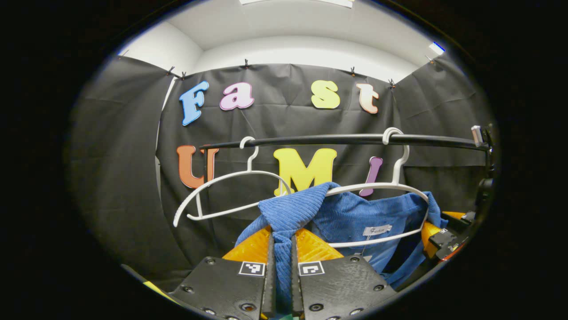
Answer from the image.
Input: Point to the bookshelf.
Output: The camera can't see the bookshelf from here.
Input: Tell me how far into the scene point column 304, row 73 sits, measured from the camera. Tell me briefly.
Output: It's about 70cm away.
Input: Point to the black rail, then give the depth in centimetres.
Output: column 337, row 140, 21cm
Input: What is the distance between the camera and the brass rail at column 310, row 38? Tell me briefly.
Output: I can't see the brass rail here.
